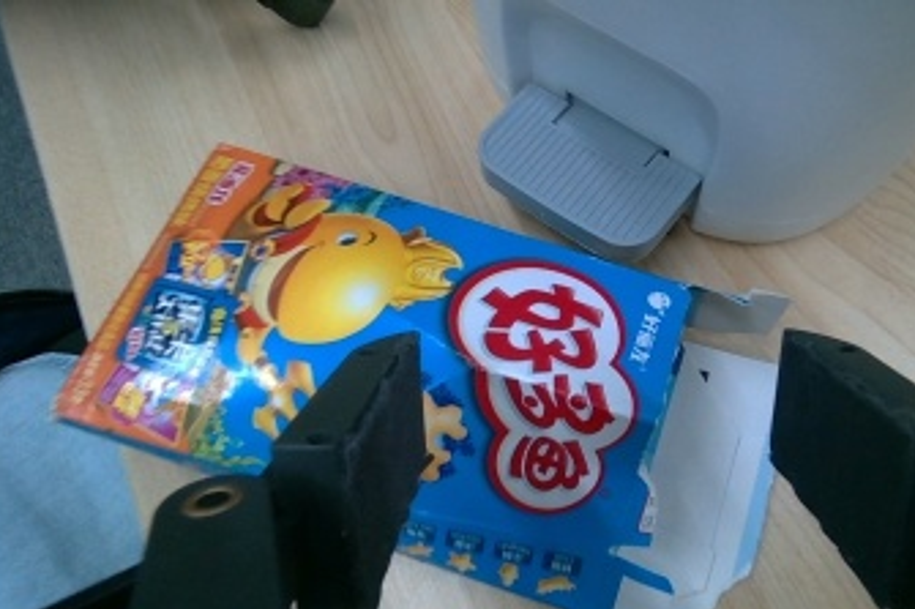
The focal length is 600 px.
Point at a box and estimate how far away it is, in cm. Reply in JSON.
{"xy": [301, 266], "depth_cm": 15.4}
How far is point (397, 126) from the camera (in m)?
0.233
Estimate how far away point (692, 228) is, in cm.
20.8
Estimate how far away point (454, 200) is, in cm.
22.0
